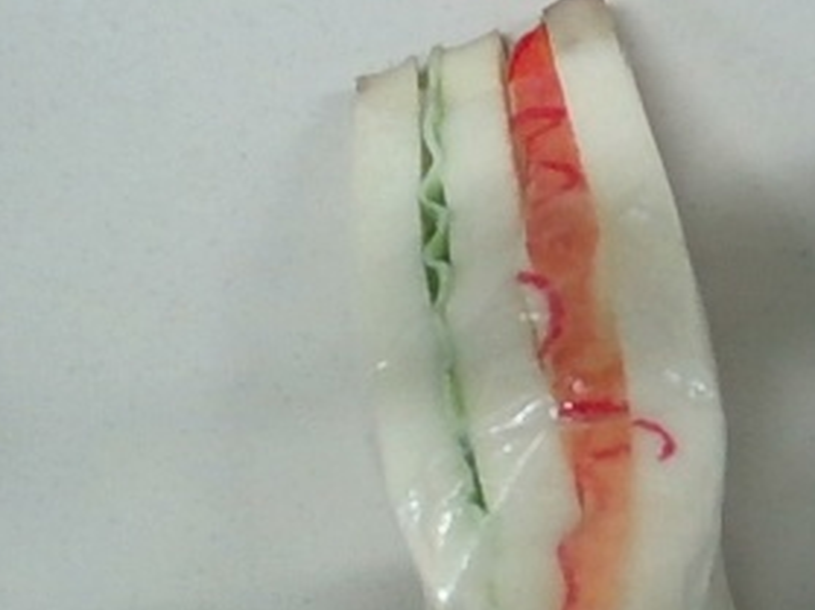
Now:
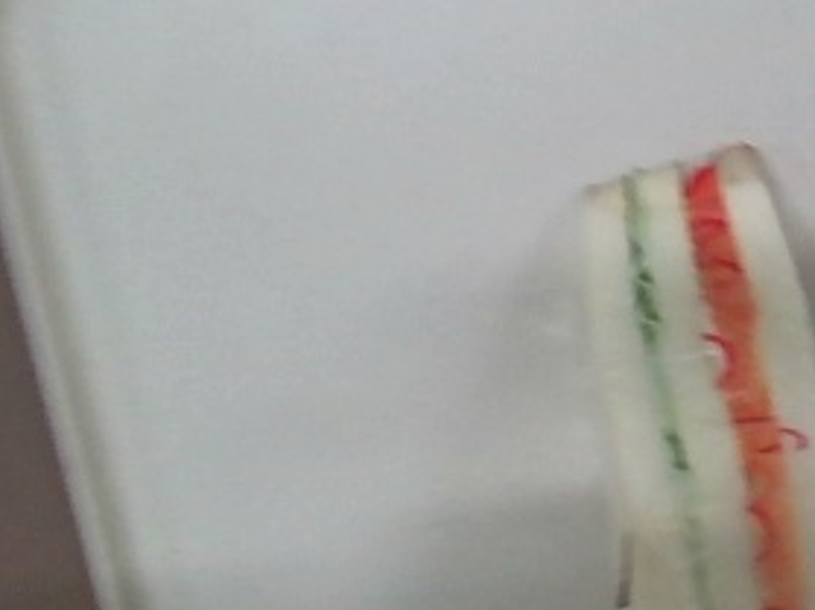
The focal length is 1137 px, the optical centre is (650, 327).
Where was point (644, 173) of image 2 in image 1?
[446, 52]
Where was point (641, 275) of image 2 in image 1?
[431, 196]
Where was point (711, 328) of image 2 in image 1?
[531, 264]
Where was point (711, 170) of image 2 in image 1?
[542, 35]
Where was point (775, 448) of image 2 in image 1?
[622, 444]
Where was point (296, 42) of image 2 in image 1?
out of view
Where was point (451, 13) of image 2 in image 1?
out of view
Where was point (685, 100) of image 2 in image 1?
out of view
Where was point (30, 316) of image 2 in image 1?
out of view
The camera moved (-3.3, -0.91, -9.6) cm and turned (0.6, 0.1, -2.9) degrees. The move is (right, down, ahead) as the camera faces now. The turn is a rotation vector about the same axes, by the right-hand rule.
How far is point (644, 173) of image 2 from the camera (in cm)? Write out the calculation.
Same point in image 1: (446, 52)
Lens distortion: small
Without the rotation = (446, 52) rotated by (-0.6, -0.1, 2.9) degrees = (458, 55)
Disparity in x = 458 - 644 = -186 px
Pixels from centre = 458 - 650 = -192 px
Depth = (focal length * move right - pixels from centre * move ahead) / disparity = (1137 * (-3.3) - (-192) * (-9.6)) / (-186) = (-3752.1 - 1843.2) / (-186) = -5595.3 / (-186) = 30.1 cm
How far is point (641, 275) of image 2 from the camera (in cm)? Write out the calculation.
Same point in image 1: (431, 196)
Lens distortion: small
Without the rotation = (431, 196) rotated by (-0.6, -0.1, 2.9) degrees = (436, 197)
Disparity in x = 436 - 641 = -205 px
Pixels from centre = 436 - 650 = -214 px
Depth = (focal length * move right - pixels from centre * move ahead) / disparity = (1137 * (-3.3) - (-214) * (-9.6)) / (-205) = (-3752.1 - 2054.4) / (-205) = -5806.5 / (-205) = 28.3 cm
